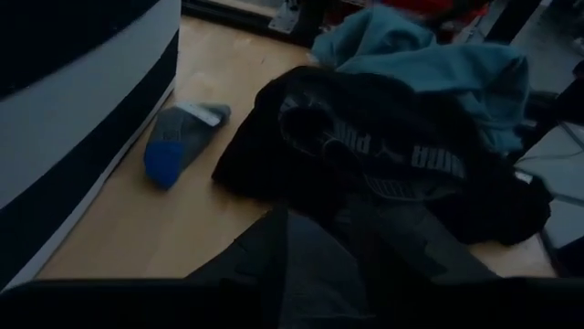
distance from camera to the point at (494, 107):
43.8 cm
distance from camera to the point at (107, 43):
20.7 cm
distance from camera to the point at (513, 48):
39.9 cm
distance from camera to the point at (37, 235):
20.6 cm
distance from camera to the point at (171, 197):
29.6 cm
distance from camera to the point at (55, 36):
15.9 cm
